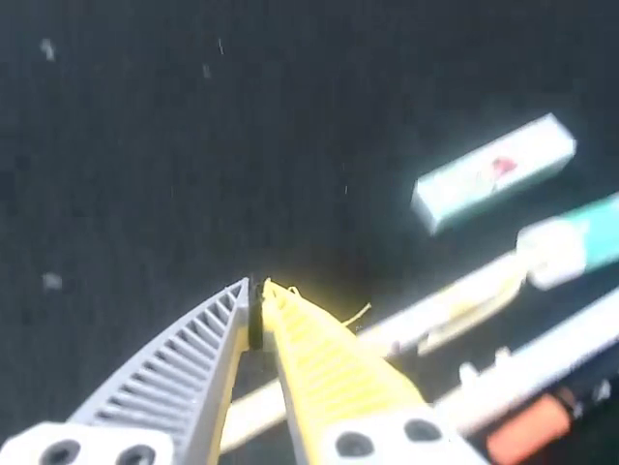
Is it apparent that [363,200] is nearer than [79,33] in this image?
Yes

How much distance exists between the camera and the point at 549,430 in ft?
0.46

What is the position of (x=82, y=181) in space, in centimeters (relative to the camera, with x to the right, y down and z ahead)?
(-10.8, -2.2, 22.1)

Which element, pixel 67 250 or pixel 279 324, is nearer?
pixel 279 324

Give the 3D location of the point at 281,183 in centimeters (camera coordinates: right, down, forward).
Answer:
(-0.8, -2.0, 20.4)

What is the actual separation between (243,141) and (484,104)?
0.378ft

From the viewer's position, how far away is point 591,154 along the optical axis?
18.8 cm

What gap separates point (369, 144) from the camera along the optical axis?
20.6 cm

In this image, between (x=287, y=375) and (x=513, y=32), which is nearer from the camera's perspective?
(x=287, y=375)

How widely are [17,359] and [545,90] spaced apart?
0.26 metres

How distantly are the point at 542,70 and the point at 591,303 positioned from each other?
0.11 metres

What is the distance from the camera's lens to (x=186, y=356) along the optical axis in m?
0.10

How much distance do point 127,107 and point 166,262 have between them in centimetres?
9.6

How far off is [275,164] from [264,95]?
0.139ft

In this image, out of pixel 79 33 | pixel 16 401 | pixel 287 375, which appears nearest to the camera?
pixel 287 375

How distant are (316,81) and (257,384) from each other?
0.486 feet

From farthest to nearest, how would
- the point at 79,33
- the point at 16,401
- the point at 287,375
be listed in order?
the point at 79,33 > the point at 16,401 > the point at 287,375

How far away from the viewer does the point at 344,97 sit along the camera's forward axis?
0.22 metres

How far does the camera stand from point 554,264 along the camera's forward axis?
0.16 metres

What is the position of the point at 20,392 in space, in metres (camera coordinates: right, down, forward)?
(-0.114, 0.068, 0.180)

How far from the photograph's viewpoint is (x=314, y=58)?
0.761 ft

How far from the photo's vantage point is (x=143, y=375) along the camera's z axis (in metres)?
0.09

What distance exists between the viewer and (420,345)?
15.7 cm
